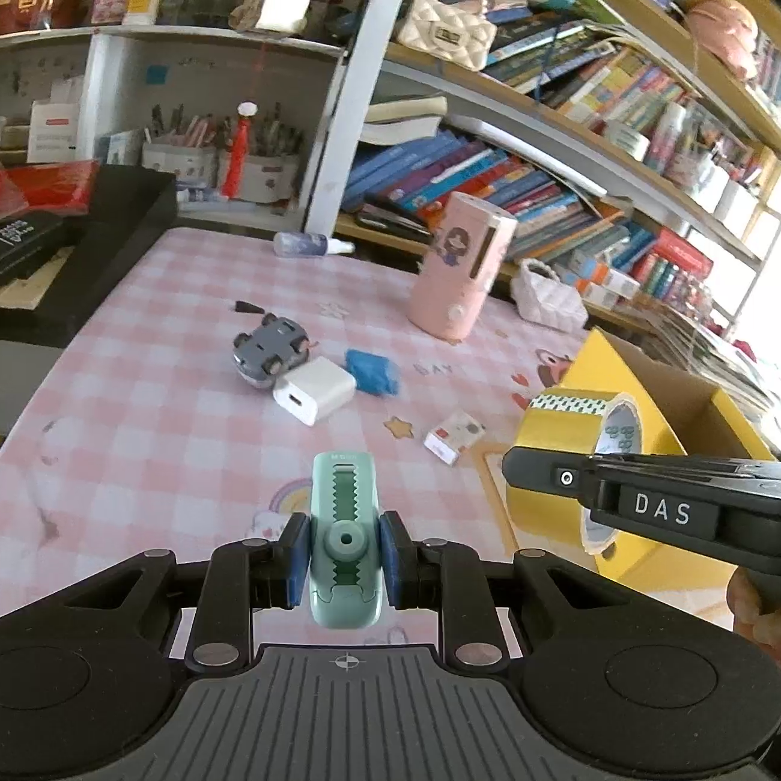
Putting the white charger and the pink cylinder at (462,261) in a lunchbox without changing their sideways order in the image, on which side does the pink cylinder at (462,261) end up: right or left?
Answer: right
If a scanner read this picture from top to bottom, which of the pink cylinder at (462,261) or the white charger would get scanned last?
Answer: the white charger
Suppose the white charger and the pink cylinder at (462,261) traded containers that were each made to measure. Which would end up with spare room, the pink cylinder at (462,261) or the white charger?
Answer: the white charger
Which would more easily pass through a narrow gap, the blue-grey toy car or the pink cylinder at (462,261)?
Answer: the blue-grey toy car
Which way would a fan aimed from the blue-grey toy car at the pink cylinder at (462,261) push the air, left or right as seen by the camera?
Answer: right
If pixel rows were numbered from the bottom of the photo upward, which of the pink cylinder at (462,261) or the white charger would sit on a lower-numbered row?
Answer: the white charger
